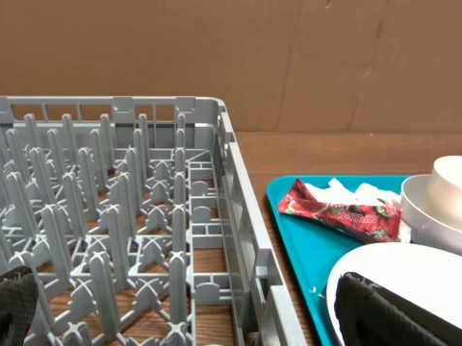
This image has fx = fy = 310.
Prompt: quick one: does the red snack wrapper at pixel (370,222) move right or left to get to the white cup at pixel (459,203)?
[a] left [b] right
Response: b

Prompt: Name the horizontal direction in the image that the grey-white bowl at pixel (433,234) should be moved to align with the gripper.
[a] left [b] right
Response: a

